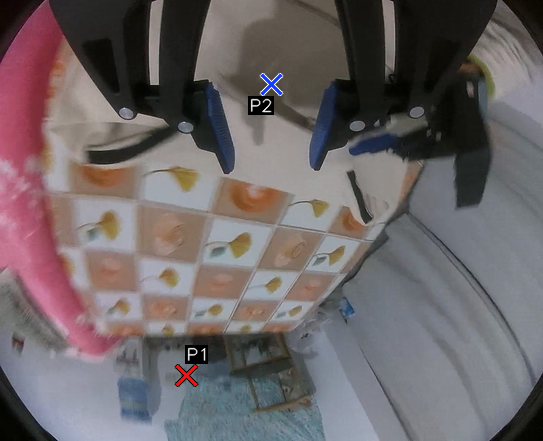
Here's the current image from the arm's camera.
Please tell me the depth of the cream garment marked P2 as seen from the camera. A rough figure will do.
0.18 m
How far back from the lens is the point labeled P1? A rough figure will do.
1.30 m
